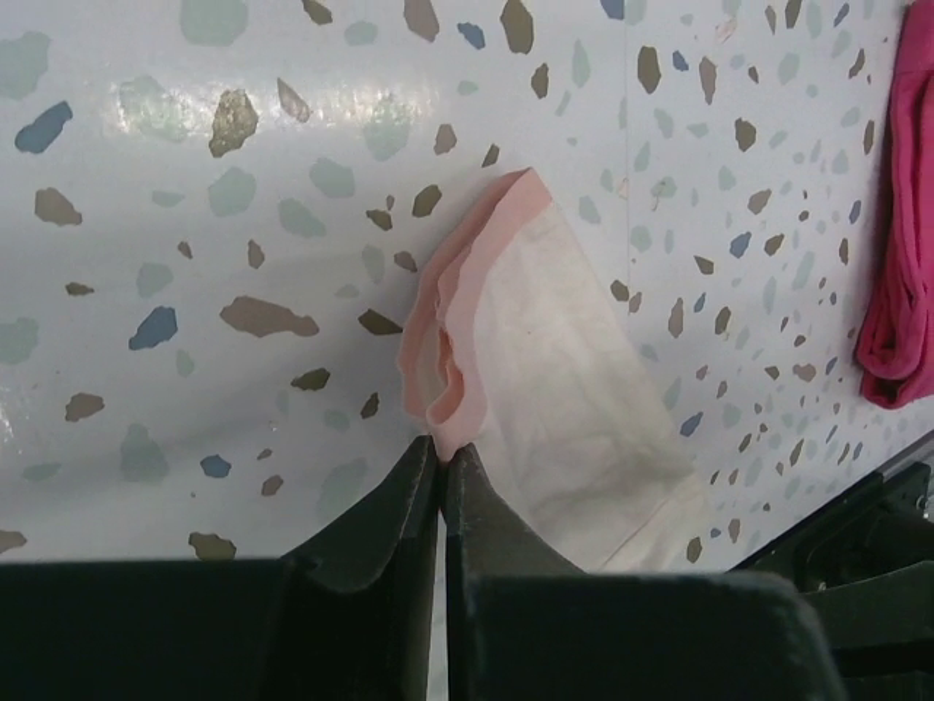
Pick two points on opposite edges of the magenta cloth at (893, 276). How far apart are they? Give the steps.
Actual span ≈ 22.7 cm
Edge pixels: (893, 70), (893, 408)
Span in the image = 408 − 70 = 338 px
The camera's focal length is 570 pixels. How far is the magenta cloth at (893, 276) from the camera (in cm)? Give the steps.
Depth = focal length × actual span / span in the image = 570 × 22.7 / 338 = 38.3 cm
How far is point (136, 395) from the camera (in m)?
0.170
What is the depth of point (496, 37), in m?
0.206
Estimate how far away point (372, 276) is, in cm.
20.1
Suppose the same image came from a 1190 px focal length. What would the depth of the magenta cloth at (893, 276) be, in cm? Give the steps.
Depth = focal length × actual span / span in the image = 1190 × 22.7 / 338 = 79.9 cm
